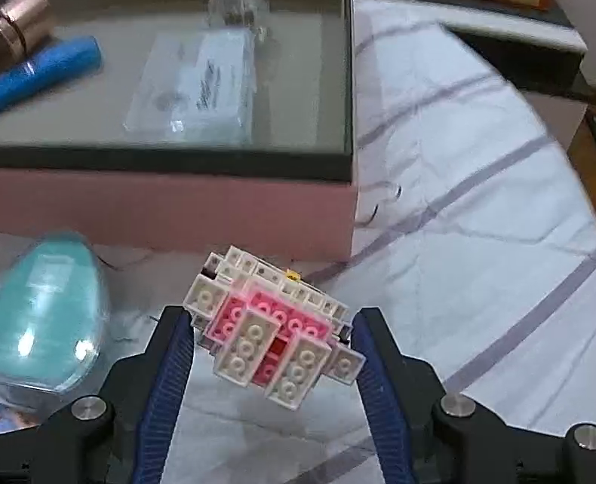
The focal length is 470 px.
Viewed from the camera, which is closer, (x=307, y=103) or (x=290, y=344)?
(x=290, y=344)

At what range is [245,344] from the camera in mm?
102

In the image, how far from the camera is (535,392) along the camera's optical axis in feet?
0.51

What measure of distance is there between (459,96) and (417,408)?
0.22 m

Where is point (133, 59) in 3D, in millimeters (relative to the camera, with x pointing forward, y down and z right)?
(283, -122, -111)

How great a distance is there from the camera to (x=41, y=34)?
294 millimetres

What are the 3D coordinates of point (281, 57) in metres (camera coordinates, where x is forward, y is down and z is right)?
(0.279, -0.117, -0.009)

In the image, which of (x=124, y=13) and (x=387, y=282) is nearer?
(x=387, y=282)

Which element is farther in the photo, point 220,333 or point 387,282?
point 387,282

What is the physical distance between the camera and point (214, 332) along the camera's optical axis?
4.10 inches

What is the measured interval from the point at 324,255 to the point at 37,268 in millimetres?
116

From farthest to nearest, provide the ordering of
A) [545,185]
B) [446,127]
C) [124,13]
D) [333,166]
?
1. [124,13]
2. [446,127]
3. [545,185]
4. [333,166]

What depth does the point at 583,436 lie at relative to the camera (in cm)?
6.7

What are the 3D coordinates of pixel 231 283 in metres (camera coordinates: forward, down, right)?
(0.107, 0.010, -0.015)

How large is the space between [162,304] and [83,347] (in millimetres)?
45

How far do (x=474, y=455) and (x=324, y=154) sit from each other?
10.8 centimetres

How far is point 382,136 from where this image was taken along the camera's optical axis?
9.30 inches

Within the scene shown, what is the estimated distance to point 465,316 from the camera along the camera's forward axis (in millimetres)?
177

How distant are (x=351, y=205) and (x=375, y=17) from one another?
21.3 cm

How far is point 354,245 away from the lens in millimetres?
198

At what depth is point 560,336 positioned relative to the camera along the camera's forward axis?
169 mm

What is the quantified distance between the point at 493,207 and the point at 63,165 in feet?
0.62

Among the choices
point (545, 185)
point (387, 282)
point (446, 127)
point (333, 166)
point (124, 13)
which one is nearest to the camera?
point (333, 166)
